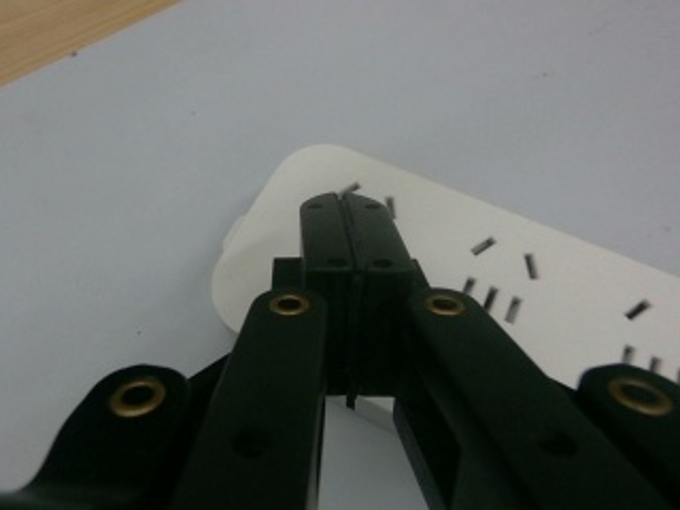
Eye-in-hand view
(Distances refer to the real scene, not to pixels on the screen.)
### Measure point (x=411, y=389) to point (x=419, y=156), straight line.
12.3 cm

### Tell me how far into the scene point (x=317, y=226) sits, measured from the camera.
9.8 cm

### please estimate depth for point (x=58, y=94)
20.0 cm

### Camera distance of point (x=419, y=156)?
18.4 cm

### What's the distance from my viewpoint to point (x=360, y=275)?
8.3 cm

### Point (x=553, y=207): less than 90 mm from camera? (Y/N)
N

